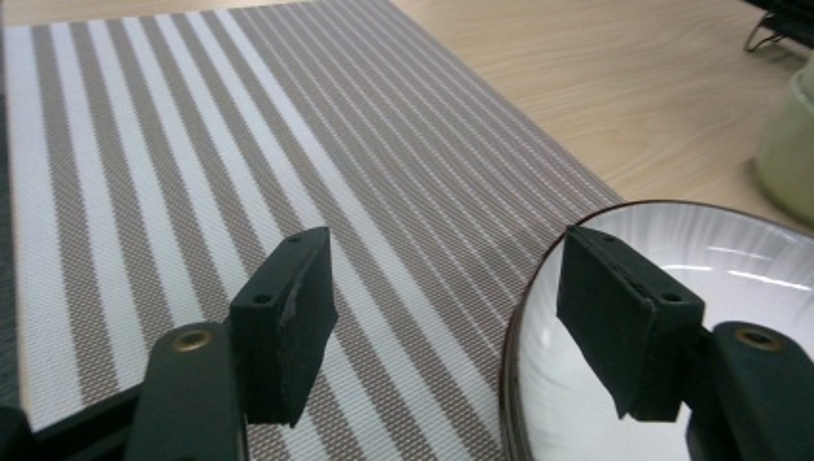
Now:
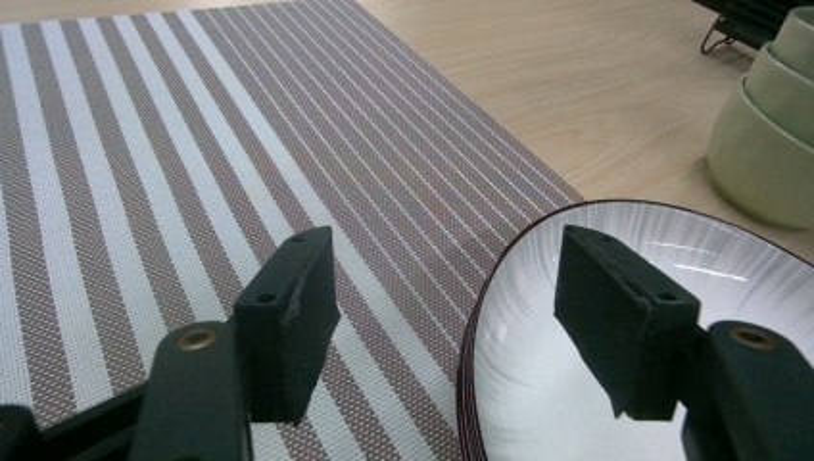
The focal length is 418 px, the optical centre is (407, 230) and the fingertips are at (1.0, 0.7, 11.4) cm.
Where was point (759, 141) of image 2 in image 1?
out of view
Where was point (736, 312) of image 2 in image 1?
[792, 322]
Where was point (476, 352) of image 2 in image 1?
[521, 355]
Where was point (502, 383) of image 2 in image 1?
[547, 388]
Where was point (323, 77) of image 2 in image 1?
[359, 77]
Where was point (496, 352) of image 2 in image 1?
[540, 356]
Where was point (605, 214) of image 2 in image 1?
[651, 215]
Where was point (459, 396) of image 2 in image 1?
[502, 401]
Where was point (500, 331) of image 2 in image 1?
[543, 335]
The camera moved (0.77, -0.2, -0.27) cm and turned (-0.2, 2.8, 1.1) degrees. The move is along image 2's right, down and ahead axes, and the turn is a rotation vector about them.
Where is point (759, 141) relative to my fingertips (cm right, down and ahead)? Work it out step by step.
Same point in image 1: out of view, so can't triangulate
Depth ≈ 24.8 cm
Right of the camera ≈ 21.1 cm
Down from the camera ≈ -5.3 cm
From the fingertips = (right, down, depth) - fingertips = (21.1, -5.3, 24.8) - (1.0, 0.7, 11.4) = (20.1, -6.0, 13.4) cm
Would closing now pinch that exact spot? no
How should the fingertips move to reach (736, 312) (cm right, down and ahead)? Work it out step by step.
Same point in image 1: (792, 322)
Lens distortion: small
Corrected for the turn = (792, 322) rotated by (0.2, -2.8, -1.1) degrees = (757, 310)
Parallax in x = 757 - 736 = 21 px
Pixels from centre = 757 - 407 = 350 px
Depth = (focal length × move right - pixels from centre × move ahead) / parallax = (418 × 0.77 - 350 × (-0.27)) / 21 = (321.86 - (-94.5)) / 21 = 416.36 / 21 = 19.8 cm
Right of the camera ≈ 15.8 cm
Down from the camera ≈ 3.9 cm
From the fingertips = (right, down, depth) - fingertips = (15.8, 3.9, 19.8) - (1.0, 0.7, 11.4) = (14.8, 3.2, 8.4) cm
Would closing now pinch that exact spot? no
